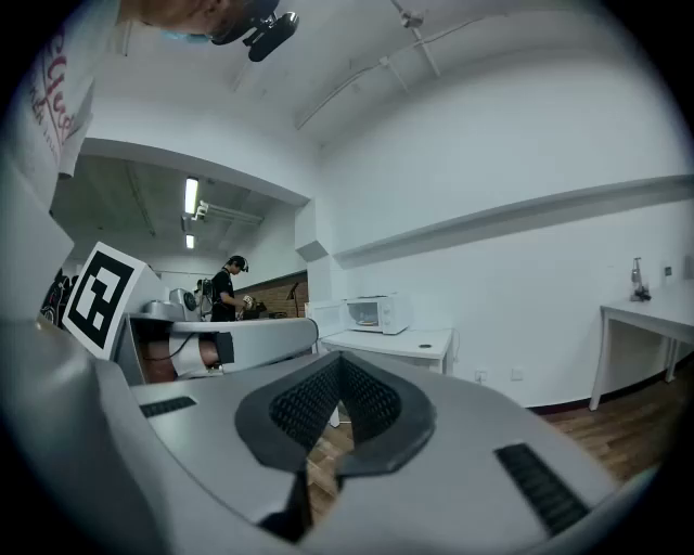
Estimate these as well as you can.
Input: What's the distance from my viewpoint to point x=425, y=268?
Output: 1.2 meters
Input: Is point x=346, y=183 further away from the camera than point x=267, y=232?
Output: No
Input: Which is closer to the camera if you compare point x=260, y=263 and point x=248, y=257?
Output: Point x=260, y=263
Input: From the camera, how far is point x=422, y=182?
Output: 1.1 meters
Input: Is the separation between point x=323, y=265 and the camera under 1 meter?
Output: No
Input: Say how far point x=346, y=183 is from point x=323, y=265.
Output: 0.9 meters
